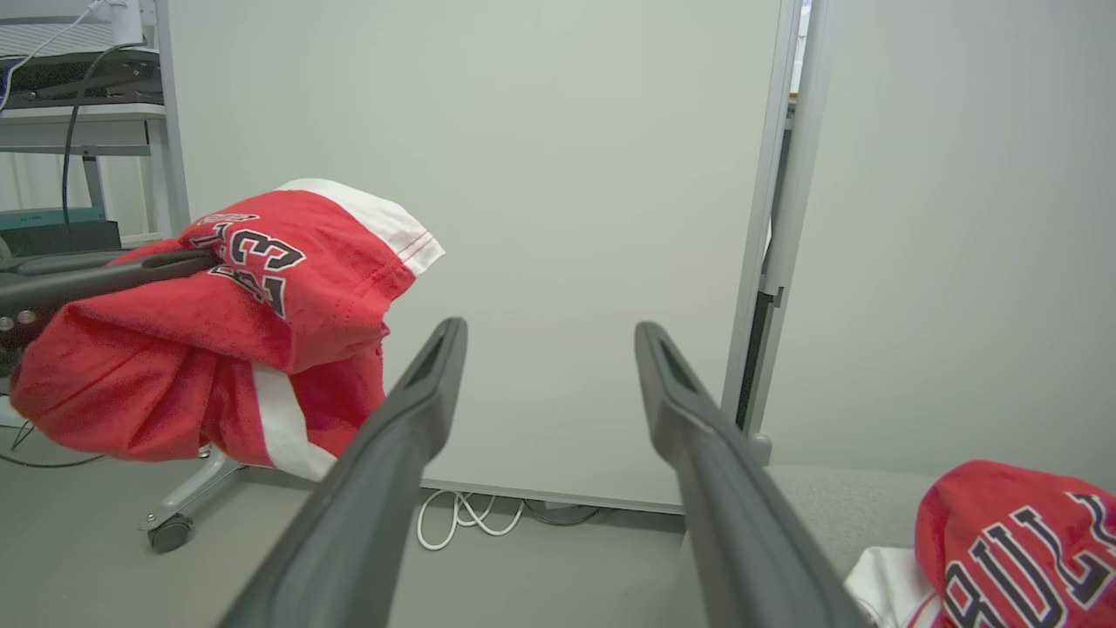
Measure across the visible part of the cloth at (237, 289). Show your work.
Physical span ≈ 12.3 cm
Edge pixels: (169, 458), (279, 188)
Apparent span = √((279 − 169)² + (458 − 188)²) = 292 px
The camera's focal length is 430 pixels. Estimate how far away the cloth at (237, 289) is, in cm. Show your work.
Depth = focal length × physical span ÷ apparent span = 430 × 12.3 ÷ 292 = 18.1 cm
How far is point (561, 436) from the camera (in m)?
0.78
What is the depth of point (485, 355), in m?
0.76
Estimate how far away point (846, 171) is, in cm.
61.3
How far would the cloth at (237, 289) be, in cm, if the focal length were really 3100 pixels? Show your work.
Depth = focal length × physical span ÷ apparent span = 3100 × 12.3 ÷ 292 = 130.6 cm
